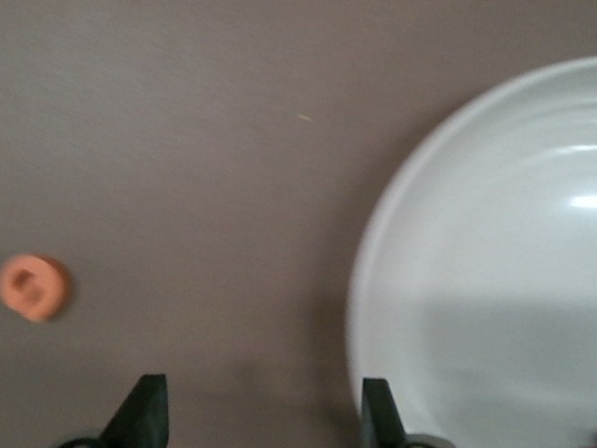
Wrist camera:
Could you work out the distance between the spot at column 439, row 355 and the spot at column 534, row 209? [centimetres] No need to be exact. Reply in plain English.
Between the spot at column 439, row 355 and the spot at column 534, row 209, the distance is 7 centimetres.
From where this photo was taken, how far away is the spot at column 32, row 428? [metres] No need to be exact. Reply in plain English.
The range from the camera to the spot at column 32, row 428 is 0.23 metres.
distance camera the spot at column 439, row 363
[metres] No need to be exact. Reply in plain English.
The camera sees the spot at column 439, row 363 at a depth of 0.21 metres.
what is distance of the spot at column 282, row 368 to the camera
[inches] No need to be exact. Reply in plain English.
In camera coordinates, the spot at column 282, row 368 has a depth of 9 inches.
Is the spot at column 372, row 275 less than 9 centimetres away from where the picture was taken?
Nope
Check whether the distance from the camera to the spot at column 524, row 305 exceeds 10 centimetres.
Yep
